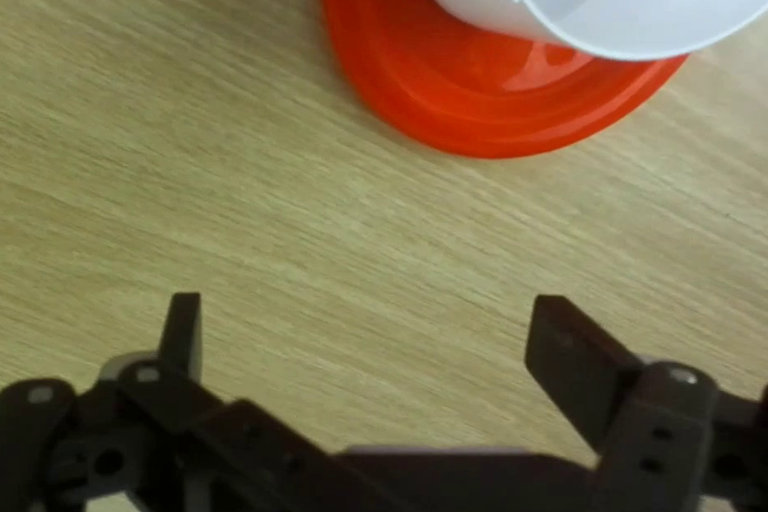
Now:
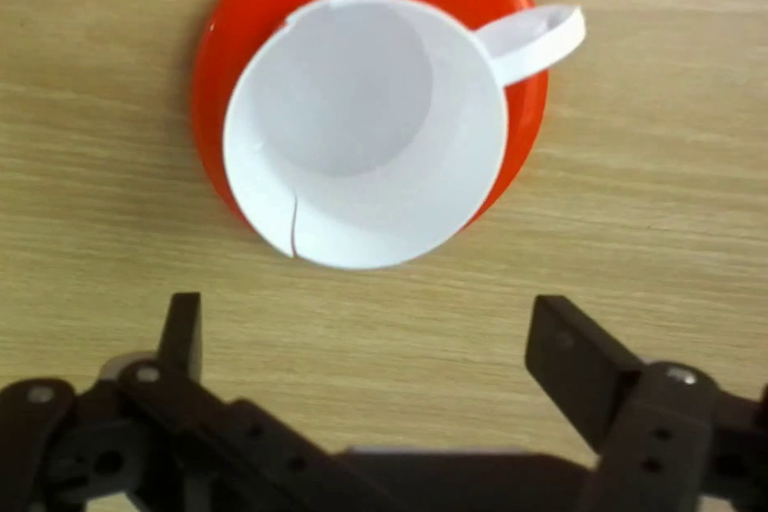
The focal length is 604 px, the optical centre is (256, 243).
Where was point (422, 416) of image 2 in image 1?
[420, 364]
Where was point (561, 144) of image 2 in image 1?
[686, 89]
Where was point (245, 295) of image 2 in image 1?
[292, 155]
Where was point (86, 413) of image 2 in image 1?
on the gripper
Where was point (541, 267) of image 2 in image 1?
[610, 224]
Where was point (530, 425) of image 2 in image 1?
[524, 405]
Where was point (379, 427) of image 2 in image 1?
[370, 365]
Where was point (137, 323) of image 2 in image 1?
[151, 147]
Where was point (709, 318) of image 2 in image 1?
[736, 333]
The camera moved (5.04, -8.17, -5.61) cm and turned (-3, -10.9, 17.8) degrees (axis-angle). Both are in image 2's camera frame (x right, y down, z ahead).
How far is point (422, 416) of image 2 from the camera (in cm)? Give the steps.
Match in image 1: (420, 364)
Lens distortion: small
Without the rotation = (420, 364) rotated by (3, 10.9, -17.8) degrees = (576, 262)
Shift in x = 576 − 422 = 154 px
Pixels from centre = 576 − 256 = 320 px
Depth = (focal length × move right − pixels from centre × move ahead) ÷ shift = (604 × 5.04 − 320 × (-5.61)) ÷ 154 = (3044.16 − (-1795.2)) ÷ 154 = 4839.36 ÷ 154 = 31.4 cm
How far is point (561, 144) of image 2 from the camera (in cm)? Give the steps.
Match in image 1: (686, 89)
Lens distortion: small
Without the rotation = (686, 89) rotated by (3, 10.9, -17.8) degrees = (808, -143)
Shift in y = -143 − 144 = -287 px
Pixels from centre = -143 − 243 = -386 px
Depth = (focal length × move down − pixels from centre × move ahead) ÷ shift = (604 × (-8.17) − (-386) × (-5.61)) ÷ (-287) = (-4934.68 − 2165.46) ÷ (-287) = -7100.14 ÷ (-287) = 24.7 cm
